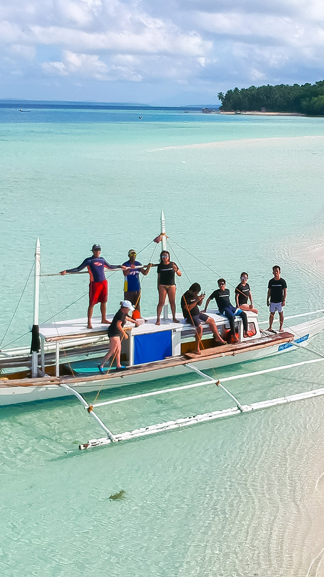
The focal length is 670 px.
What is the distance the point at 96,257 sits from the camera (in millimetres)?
13680

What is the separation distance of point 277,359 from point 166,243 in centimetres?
880

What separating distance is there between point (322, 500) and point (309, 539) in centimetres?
92

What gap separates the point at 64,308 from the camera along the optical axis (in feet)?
59.5

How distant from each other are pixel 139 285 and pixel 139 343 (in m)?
1.66

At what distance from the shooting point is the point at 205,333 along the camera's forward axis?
44.5ft

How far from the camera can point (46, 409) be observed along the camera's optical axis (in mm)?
12341

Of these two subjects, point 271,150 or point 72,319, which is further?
point 271,150

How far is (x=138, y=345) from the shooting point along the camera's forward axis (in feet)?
40.8

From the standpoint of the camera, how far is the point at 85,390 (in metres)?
12.0

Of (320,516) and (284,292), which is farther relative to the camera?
(284,292)

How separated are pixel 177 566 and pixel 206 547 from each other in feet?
1.65

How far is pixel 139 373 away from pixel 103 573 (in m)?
4.38

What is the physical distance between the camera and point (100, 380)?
38.8ft

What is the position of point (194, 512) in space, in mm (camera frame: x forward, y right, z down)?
(9513, 458, 3132)

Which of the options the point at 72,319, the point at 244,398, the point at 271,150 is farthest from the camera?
the point at 271,150

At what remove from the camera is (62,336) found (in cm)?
1225

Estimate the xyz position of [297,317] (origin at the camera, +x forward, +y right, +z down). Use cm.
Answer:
(1696, 342, 72)

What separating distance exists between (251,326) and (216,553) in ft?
20.1

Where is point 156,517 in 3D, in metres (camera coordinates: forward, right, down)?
(9.36, -0.09, 3.16)

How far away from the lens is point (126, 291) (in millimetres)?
13576

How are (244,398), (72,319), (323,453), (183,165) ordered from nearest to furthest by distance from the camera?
(323,453)
(244,398)
(72,319)
(183,165)

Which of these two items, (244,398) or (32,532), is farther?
(244,398)
